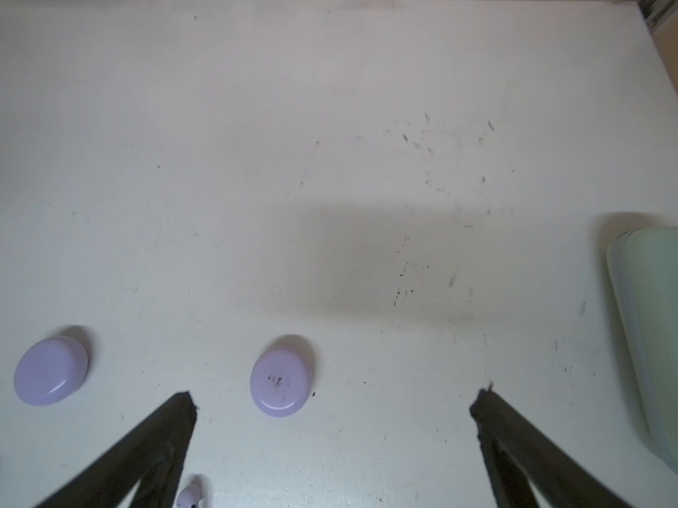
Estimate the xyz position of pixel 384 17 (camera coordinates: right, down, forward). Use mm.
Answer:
(59, -293, 370)

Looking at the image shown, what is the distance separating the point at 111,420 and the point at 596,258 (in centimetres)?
45.0

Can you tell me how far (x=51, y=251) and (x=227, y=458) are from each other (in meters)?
0.250

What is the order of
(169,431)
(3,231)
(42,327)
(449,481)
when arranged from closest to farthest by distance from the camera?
(169,431)
(449,481)
(42,327)
(3,231)

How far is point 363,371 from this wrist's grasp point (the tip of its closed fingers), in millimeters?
159

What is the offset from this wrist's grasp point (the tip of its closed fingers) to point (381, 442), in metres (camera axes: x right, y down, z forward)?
(0.036, 0.092, 0.135)

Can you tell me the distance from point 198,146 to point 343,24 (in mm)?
241

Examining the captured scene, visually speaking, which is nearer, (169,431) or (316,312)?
(169,431)

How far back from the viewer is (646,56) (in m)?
0.355

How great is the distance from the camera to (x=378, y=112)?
12.79 inches

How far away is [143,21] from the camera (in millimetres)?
364

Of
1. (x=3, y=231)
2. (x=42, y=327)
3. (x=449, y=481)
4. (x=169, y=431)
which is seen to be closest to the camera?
(x=169, y=431)

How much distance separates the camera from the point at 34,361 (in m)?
0.224

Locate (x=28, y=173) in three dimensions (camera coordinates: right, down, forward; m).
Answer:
(-0.331, -0.081, 0.295)

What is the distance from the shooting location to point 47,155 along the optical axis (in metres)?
0.302

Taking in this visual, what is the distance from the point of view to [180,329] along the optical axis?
0.253 meters

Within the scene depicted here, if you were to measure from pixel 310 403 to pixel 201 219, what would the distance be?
0.192m

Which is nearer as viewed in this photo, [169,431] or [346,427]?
[169,431]

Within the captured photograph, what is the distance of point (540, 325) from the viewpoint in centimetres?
25.9

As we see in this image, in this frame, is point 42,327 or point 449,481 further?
point 42,327

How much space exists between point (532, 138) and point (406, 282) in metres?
0.215

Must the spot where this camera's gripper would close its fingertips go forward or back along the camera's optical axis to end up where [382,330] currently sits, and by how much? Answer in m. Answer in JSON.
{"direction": "forward", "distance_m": 0.160}

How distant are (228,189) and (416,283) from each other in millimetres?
208

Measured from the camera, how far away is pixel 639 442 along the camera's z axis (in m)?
0.234

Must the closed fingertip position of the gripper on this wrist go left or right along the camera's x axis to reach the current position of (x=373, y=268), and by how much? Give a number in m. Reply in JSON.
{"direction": "right", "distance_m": 0.036}

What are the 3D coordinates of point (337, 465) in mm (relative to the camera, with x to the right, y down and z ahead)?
(-2, 154, 226)

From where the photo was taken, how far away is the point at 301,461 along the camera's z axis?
8.91 inches
